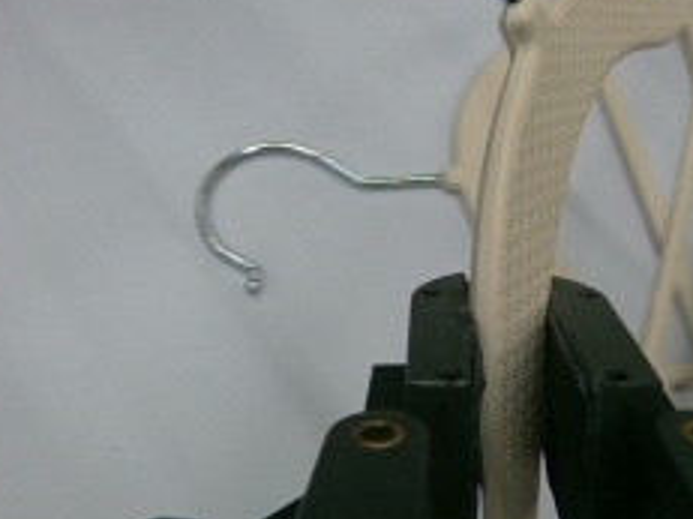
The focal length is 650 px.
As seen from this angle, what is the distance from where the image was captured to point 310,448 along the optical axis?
16.6 cm

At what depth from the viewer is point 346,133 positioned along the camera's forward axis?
0.725 ft

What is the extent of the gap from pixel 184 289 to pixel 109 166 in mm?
48

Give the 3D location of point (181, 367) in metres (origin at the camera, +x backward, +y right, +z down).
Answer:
(-0.175, -0.042, 0.028)

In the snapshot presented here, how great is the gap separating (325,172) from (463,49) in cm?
8.1

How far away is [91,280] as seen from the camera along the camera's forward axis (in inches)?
7.36

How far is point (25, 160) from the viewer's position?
206mm

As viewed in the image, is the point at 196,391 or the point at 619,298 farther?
the point at 619,298

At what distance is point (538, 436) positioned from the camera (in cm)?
8.7

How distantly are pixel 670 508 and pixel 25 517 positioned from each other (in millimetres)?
145

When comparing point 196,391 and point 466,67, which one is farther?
point 466,67

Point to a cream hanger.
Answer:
(529, 232)

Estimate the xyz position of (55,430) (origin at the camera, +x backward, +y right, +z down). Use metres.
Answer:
(-0.165, -0.068, 0.041)

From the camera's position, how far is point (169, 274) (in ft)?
0.62

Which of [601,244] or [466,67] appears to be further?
[466,67]

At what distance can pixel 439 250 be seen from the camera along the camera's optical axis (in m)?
0.20

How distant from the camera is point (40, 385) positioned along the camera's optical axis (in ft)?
0.56

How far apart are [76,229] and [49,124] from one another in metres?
0.04
